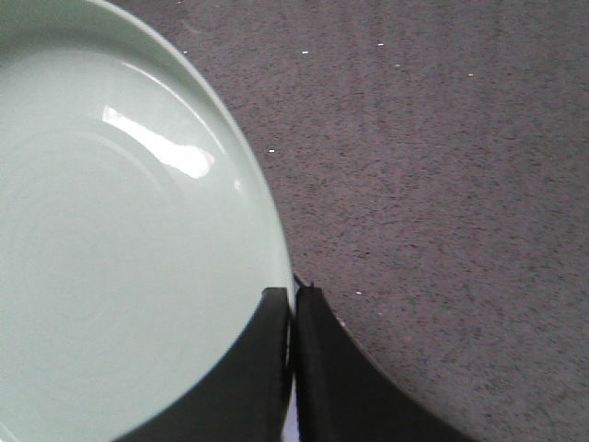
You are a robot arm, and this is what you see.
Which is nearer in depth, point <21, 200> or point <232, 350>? point <232, 350>
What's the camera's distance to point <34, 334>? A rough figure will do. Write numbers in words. one hundred sixty-six millimetres
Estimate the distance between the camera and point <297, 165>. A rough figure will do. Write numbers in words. four hundred ninety-seven millimetres
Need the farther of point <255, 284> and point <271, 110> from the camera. point <271, 110>
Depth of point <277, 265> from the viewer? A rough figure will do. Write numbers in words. one hundred forty-nine millimetres
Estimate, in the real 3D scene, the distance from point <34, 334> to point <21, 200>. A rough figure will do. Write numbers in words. forty-nine millimetres
